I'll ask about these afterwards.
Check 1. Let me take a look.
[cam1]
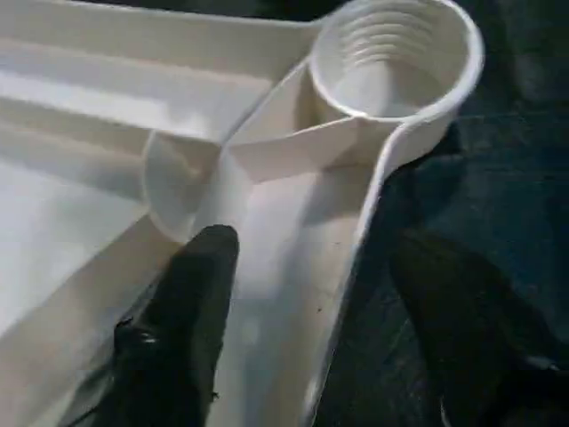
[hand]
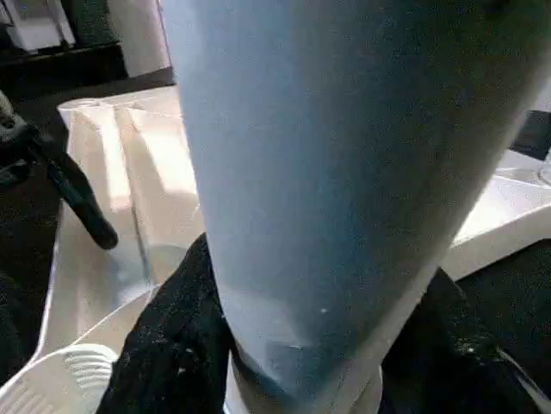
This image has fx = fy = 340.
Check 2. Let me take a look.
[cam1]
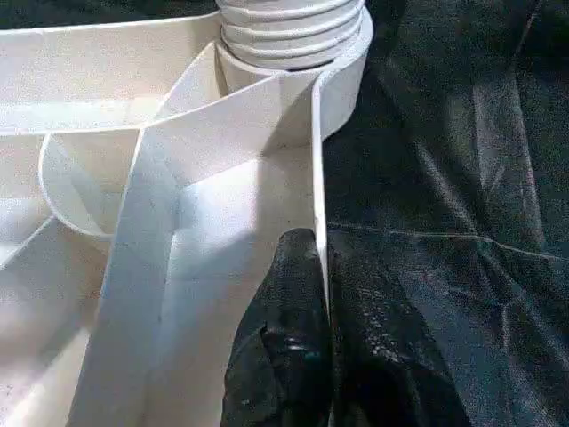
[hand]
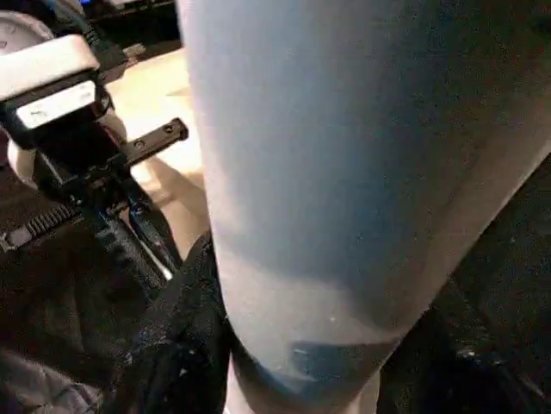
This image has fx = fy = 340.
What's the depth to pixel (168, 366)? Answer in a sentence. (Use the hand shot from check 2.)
The range from the camera to pixel (168, 366) is 2.4 inches.

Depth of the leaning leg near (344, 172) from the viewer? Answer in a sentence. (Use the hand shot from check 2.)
The camera is separated from the leaning leg near (344, 172) by 1.7 inches.

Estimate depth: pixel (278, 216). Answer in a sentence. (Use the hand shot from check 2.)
The estimated depth of pixel (278, 216) from the camera is 2.0 inches.

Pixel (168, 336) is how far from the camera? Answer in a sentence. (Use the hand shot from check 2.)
Pixel (168, 336) appears at a camera distance of 2.6 inches.

